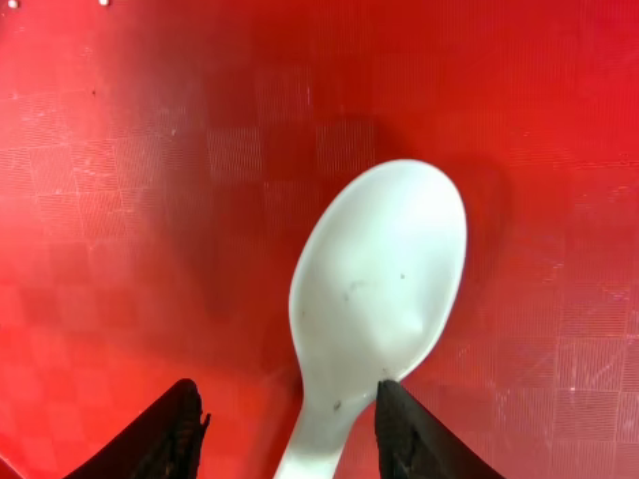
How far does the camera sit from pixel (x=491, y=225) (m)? 0.095
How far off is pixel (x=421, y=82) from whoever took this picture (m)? 0.091
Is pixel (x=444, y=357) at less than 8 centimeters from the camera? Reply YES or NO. NO.
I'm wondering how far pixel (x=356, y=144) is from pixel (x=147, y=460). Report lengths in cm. 7.0
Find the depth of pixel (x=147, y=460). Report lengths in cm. 6.1
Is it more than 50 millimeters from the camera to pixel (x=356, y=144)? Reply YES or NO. YES.
